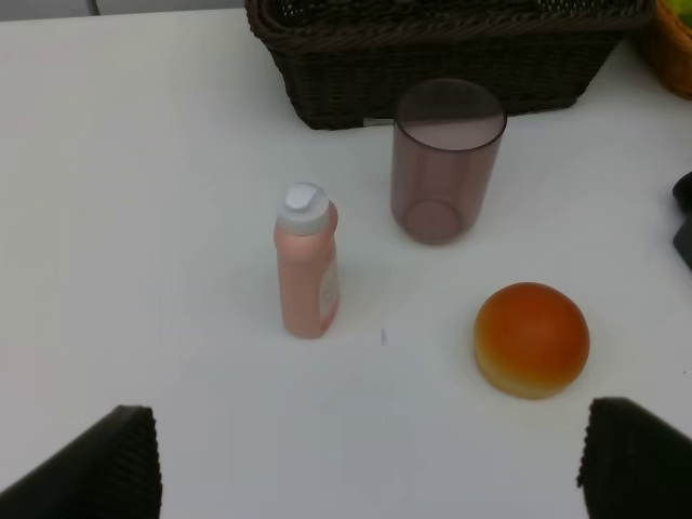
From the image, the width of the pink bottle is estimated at 3.5 cm.
